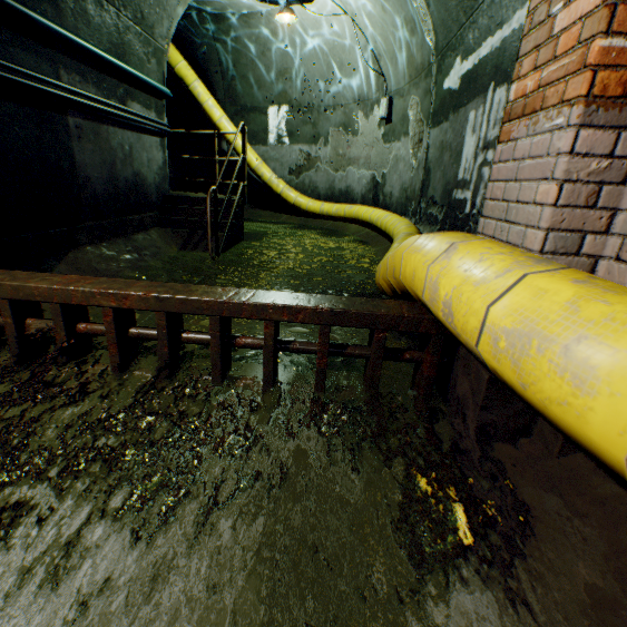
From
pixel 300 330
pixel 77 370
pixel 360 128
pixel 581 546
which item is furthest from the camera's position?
pixel 360 128

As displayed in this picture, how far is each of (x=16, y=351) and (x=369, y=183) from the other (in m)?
8.45

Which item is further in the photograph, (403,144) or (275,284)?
(403,144)

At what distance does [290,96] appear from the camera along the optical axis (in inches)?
387

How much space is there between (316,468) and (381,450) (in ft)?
1.11

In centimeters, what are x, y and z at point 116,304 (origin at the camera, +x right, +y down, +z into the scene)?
(-108, -5, 191)

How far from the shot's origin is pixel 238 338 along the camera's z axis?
205cm

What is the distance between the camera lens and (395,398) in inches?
83.4

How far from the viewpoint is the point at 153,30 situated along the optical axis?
5.41 metres

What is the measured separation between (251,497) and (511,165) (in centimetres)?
201

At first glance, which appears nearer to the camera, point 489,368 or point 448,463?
point 489,368

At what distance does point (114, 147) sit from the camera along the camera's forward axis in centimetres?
488

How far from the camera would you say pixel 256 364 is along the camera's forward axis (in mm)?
2763

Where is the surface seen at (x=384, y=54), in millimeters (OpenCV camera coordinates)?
(1434, -5256, 7439)

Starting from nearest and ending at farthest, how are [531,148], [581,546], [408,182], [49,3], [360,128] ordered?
[581,546] → [531,148] → [49,3] → [408,182] → [360,128]

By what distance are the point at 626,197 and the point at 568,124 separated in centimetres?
37

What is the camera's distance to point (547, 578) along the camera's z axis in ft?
3.77

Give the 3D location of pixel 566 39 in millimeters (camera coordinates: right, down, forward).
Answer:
(990, -1073, 1460)

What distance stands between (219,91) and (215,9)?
2267mm

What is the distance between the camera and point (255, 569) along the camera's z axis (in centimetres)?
129

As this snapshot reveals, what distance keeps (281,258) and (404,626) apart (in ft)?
19.7

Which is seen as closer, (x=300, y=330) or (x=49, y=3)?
(x=300, y=330)

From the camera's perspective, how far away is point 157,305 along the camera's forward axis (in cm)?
190
